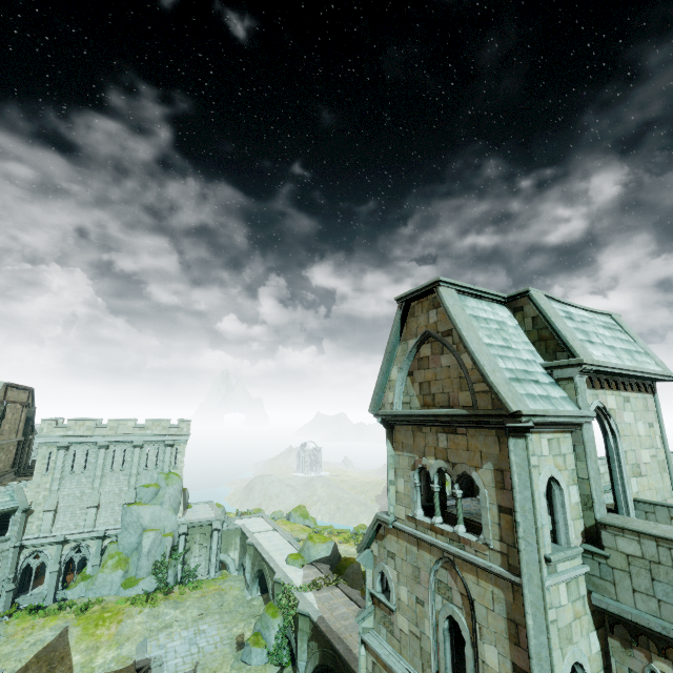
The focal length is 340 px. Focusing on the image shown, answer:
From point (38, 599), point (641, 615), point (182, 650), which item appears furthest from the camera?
point (38, 599)

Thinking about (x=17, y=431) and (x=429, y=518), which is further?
(x=17, y=431)

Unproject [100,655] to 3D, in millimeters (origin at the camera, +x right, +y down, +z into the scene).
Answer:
(-17978, 24304, 25625)

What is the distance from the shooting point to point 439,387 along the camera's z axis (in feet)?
38.8

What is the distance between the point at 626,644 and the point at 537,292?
33.2 ft

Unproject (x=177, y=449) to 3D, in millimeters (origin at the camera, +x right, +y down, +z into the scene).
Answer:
(-18464, 13102, 39000)

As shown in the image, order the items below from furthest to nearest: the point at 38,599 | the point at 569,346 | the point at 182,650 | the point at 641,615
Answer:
1. the point at 38,599
2. the point at 182,650
3. the point at 569,346
4. the point at 641,615

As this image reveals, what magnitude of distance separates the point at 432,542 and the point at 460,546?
104cm

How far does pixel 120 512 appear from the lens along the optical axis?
35.0m

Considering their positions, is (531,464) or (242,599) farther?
(242,599)

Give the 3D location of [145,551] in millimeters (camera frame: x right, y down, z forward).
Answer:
(-18699, 21069, 32969)

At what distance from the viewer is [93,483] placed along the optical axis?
34625 mm

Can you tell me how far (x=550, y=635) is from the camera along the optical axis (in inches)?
313

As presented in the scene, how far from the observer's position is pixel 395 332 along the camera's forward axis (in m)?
13.4

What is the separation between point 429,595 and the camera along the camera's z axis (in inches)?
437

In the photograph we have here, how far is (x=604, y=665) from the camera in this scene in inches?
354

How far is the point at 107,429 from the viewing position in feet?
118

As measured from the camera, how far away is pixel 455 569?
34.1 feet

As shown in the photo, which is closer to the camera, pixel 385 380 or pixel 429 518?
pixel 429 518

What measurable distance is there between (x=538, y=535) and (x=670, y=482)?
345 inches

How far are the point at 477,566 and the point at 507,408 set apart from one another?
484cm

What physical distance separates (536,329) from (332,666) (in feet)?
71.5

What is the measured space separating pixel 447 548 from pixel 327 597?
64.2 ft
